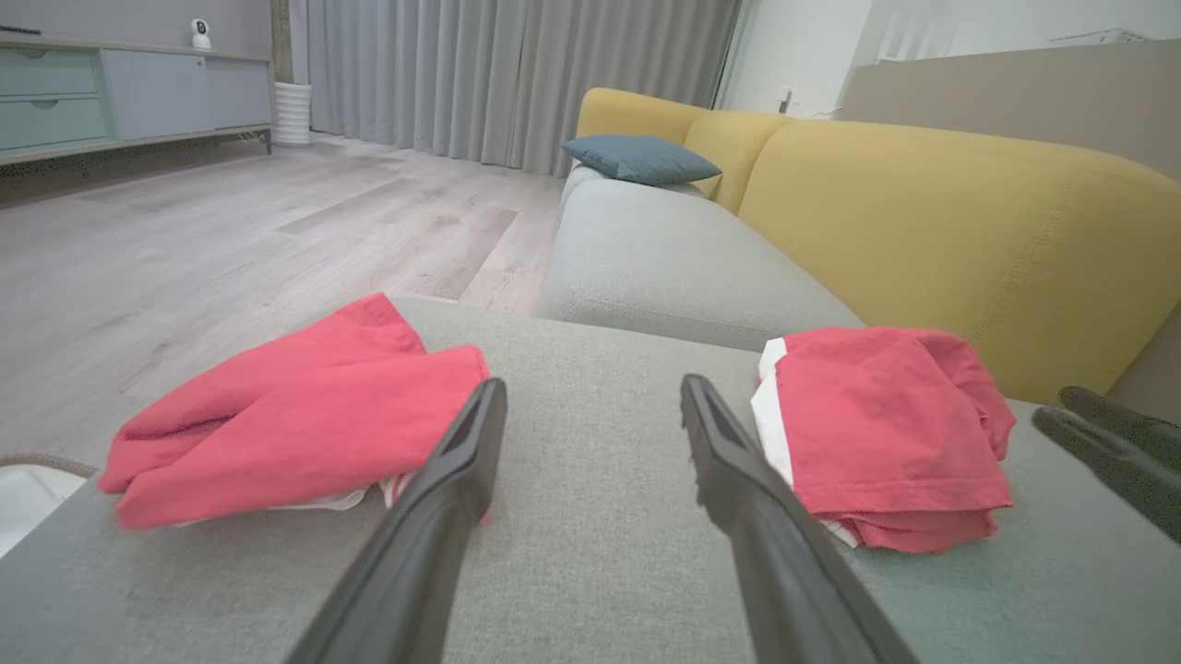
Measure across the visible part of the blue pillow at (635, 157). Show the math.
True span: about 63.9 cm
Endpoints: (564, 144), (719, 173)
Span in pixels = sqrt((719 - 564)^2 + (173 - 144)^2) = 158 px
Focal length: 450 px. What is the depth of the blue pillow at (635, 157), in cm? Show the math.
Distance from the camera = focal length * true span / span in pixels = 450 * 63.9 / 158 = 182.0 cm
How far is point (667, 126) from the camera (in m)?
2.645
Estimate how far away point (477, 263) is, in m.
1.623
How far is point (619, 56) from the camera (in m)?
3.272
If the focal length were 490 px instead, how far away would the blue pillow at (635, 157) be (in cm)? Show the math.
Distance from the camera = focal length * true span / span in pixels = 490 * 63.9 / 158 = 198.2 cm
